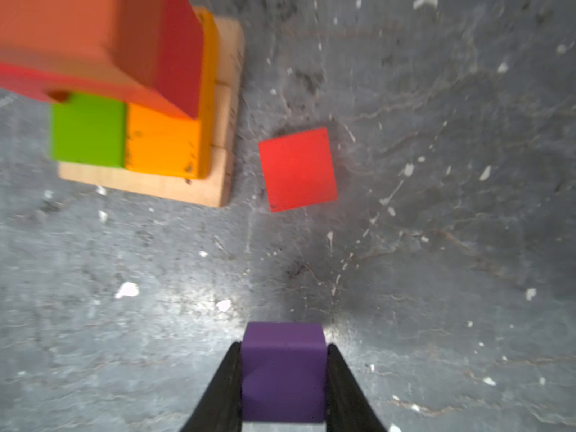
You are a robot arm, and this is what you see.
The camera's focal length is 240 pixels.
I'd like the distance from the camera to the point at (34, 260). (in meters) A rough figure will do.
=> 0.13
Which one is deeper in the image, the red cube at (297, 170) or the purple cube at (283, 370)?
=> red cube
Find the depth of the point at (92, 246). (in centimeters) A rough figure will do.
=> 13
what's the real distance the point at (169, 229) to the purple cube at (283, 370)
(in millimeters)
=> 85
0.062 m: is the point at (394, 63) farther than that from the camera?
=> yes
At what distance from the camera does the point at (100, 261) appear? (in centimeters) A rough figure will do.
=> 13
